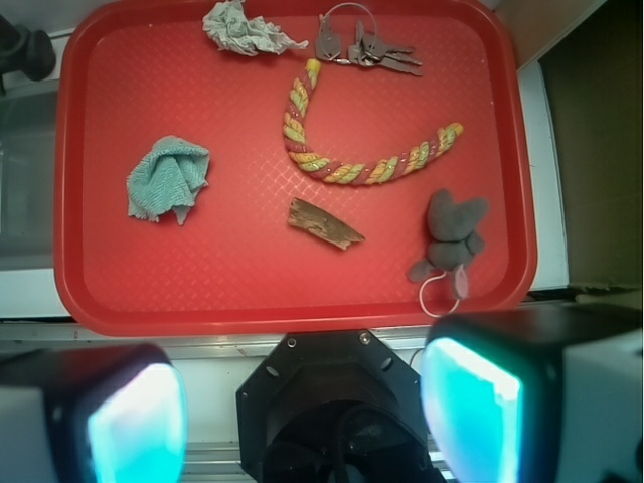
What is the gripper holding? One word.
Nothing

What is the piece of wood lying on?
The piece of wood is lying on the red tray.

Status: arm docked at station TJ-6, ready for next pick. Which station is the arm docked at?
The arm is docked at station TJ-6.

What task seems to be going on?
The gripper seems to be about to pick up assorted objects from a red tray.

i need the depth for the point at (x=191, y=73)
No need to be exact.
0.28 meters

